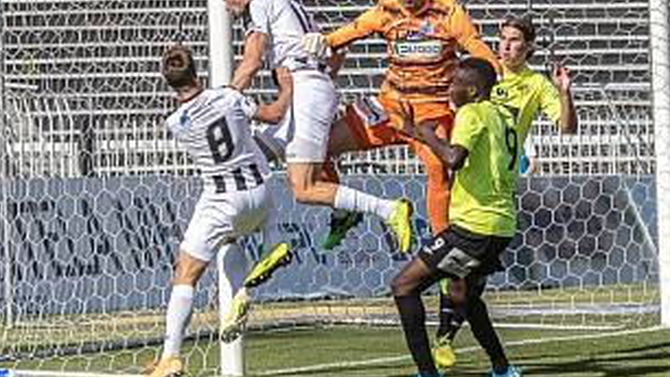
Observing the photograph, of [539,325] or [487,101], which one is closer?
[487,101]

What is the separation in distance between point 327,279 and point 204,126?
464 inches

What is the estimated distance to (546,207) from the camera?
28603 millimetres

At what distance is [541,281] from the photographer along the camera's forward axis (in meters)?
28.1

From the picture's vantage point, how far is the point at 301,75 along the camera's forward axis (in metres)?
16.6

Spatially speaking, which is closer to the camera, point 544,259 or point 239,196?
point 239,196

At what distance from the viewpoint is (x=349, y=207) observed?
643 inches

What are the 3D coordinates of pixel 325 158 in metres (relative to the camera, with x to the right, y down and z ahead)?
(-0.06, -0.17, 16.86)

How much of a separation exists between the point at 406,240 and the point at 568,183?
13743mm

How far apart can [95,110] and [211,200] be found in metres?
9.15

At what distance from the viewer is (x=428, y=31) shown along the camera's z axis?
17.0 metres

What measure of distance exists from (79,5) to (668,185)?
21.1 feet

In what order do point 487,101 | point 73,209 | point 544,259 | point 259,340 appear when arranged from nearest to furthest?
point 487,101 < point 259,340 < point 73,209 < point 544,259

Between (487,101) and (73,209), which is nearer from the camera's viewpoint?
(487,101)

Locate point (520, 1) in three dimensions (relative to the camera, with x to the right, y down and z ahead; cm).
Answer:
(191, -194, 3002)

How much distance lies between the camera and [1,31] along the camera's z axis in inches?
928

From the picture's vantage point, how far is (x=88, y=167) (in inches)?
989

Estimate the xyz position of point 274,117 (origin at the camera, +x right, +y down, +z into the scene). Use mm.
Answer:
(-329, -389, 15873)

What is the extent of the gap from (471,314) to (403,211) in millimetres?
730

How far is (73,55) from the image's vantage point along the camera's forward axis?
25.1 meters

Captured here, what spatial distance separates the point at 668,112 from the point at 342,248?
7361mm

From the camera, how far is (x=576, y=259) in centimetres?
2823

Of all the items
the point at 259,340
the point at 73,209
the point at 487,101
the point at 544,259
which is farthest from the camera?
the point at 544,259
